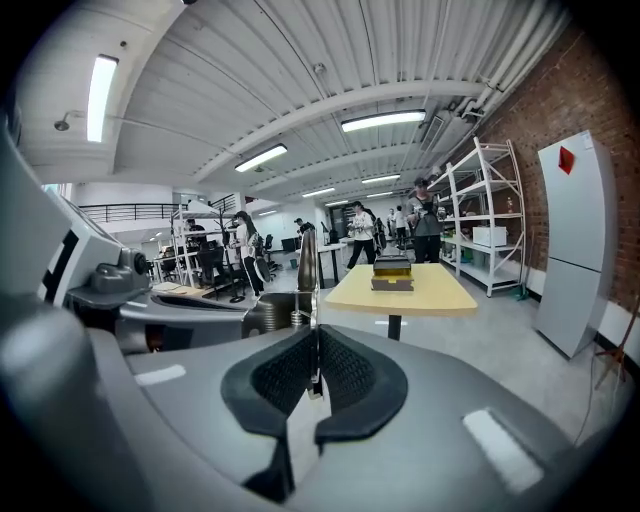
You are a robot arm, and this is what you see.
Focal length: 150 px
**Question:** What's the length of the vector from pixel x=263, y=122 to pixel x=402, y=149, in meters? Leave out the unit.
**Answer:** 8.44

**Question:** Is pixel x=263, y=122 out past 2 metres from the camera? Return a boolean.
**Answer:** True

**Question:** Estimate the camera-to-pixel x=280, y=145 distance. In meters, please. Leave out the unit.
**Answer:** 5.85

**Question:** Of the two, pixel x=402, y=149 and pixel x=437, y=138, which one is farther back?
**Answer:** pixel x=402, y=149

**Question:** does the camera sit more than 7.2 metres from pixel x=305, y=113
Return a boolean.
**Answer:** False

